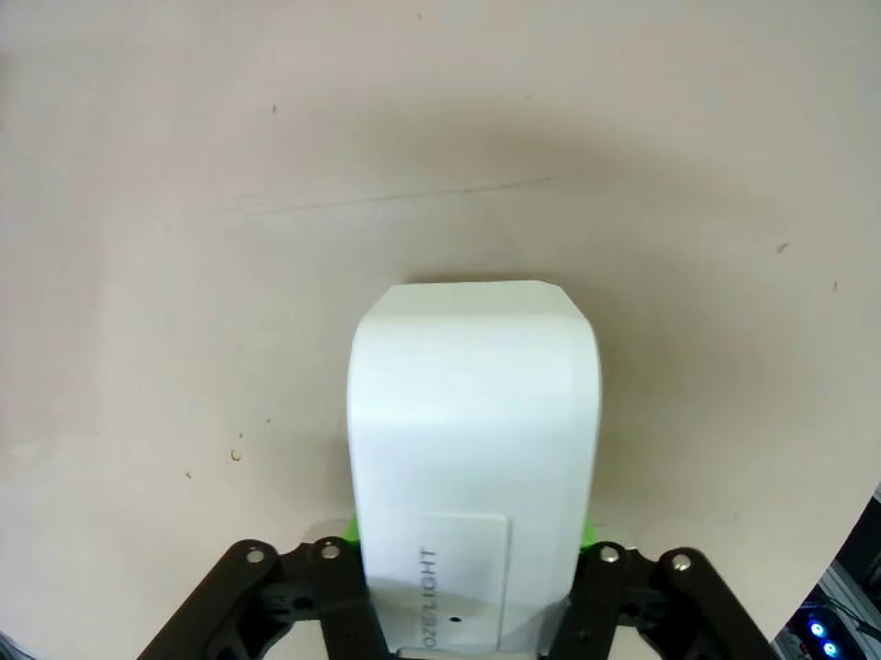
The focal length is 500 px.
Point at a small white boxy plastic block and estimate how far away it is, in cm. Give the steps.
Position in the image: (475, 374)
Edges: (352, 471), (592, 464)
Apparent span = sqrt((592 - 352)^2 + (471 - 464)^2) = 240 px
Real span: about 4.4 cm
Depth = focal length * real span / apparent span = 500 * 4.4 / 240 = 9.2 cm
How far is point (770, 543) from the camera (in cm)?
15.7
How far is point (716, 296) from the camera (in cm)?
13.4
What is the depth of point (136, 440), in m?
0.183
